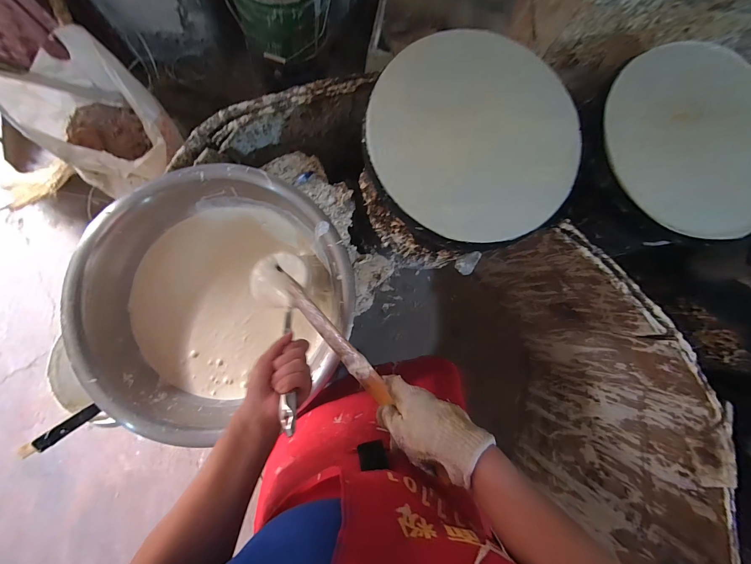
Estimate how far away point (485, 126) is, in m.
0.550
